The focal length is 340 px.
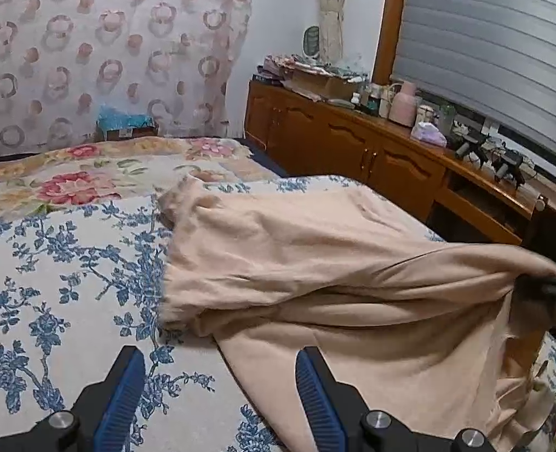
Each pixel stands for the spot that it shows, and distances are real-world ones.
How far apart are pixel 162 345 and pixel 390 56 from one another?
83.29 inches

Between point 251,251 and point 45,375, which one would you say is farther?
point 251,251

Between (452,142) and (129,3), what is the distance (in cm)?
185.5

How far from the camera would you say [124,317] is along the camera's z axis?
0.22 m

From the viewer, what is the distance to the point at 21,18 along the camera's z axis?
1162 mm

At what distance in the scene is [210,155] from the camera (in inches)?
54.03

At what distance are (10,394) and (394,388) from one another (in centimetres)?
25.5

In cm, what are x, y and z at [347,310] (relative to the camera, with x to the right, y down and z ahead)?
(5.0, 5.8, 22.9)

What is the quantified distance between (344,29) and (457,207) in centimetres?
144.5

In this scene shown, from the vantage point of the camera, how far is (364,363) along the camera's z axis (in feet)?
0.73

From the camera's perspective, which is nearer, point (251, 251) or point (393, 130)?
point (251, 251)

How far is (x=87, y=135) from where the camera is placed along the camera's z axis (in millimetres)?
1738

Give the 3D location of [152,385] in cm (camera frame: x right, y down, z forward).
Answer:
(-7.5, 9.6, 17.8)

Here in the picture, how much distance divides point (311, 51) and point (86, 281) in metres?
2.40

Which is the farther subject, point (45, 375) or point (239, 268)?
point (239, 268)

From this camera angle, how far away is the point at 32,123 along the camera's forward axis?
1.49 meters

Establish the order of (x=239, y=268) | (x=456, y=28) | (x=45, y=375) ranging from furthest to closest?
(x=456, y=28) → (x=239, y=268) → (x=45, y=375)

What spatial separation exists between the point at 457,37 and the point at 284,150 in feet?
4.26

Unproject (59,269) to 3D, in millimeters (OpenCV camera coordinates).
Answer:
(-184, 33, 242)

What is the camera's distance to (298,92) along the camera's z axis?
1880 millimetres

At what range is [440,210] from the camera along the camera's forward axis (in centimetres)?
133.8

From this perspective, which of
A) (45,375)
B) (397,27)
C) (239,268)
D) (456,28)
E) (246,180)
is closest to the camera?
(45,375)

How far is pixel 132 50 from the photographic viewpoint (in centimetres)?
166.5
